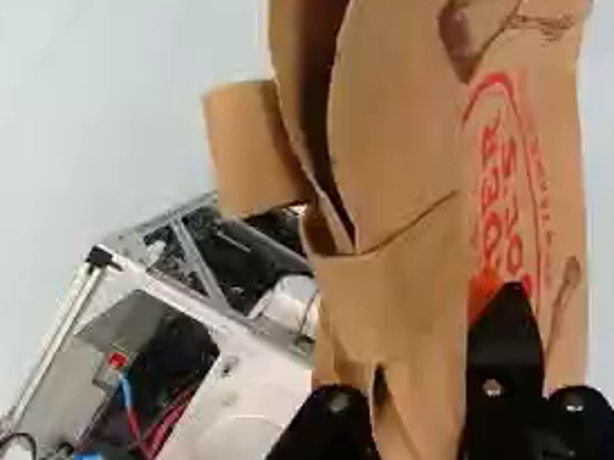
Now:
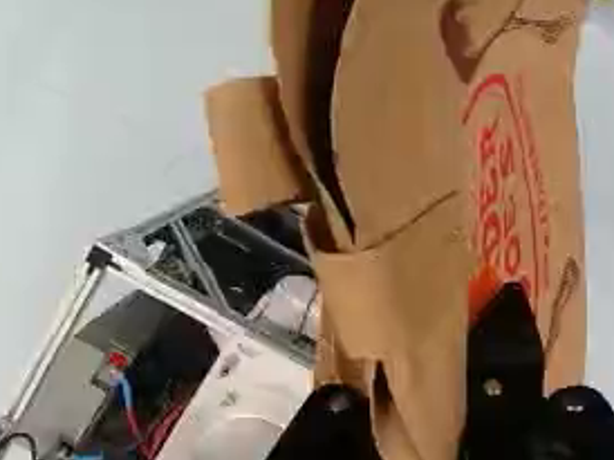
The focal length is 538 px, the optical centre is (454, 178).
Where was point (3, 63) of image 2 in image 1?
out of view
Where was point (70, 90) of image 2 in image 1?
[168, 15]
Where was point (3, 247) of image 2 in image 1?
[68, 163]
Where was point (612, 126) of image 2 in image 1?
out of view
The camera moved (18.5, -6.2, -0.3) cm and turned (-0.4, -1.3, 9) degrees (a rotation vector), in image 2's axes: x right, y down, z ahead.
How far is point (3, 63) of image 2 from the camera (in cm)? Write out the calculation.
Same point in image 1: out of view, so can't triangulate
Depth ≈ 106.2 cm
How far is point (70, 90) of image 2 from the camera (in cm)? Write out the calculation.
Same point in image 1: (168, 15)
Lens distortion: small
With the camera's turn undone = (168, 15) rotated by (0.4, 1.3, -9) degrees = (161, 58)
Disparity in x = 161 - 70 = 91 px
Pixels from centre = 161 - 454 = -293 px
Depth = (focal length · move right - pixels from centre · move ahead) / disparity = (538 · 18.5 - (-293) · (-0.3)) / 91 = (9953 - 87.9) / 91 = 9865.1 / 91 = 108.4 cm
